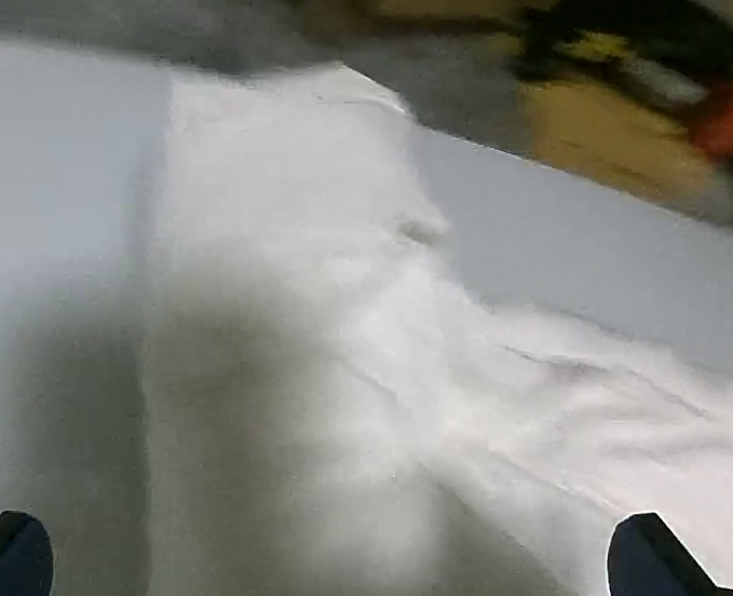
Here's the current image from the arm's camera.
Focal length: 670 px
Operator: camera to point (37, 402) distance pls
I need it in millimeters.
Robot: About 200 mm
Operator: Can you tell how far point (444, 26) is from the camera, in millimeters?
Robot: About 1292 mm
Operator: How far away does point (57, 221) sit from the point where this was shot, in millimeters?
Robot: About 244 mm
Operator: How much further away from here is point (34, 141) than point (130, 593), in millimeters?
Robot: About 77 mm
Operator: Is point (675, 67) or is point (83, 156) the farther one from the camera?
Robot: Point (675, 67)
